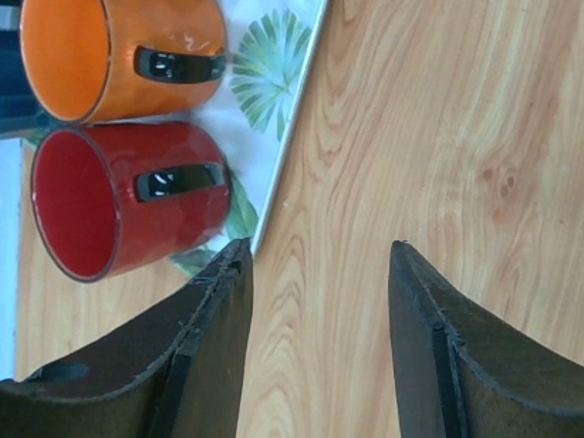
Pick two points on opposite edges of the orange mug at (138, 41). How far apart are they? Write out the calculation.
Physical size ≈ 11.6 cm
Edges: (20, 41), (226, 41)
Size in the image = 226 − 20 = 206 px
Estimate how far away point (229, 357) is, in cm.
10.6
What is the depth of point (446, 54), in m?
0.293
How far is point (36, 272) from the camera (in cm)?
55.8
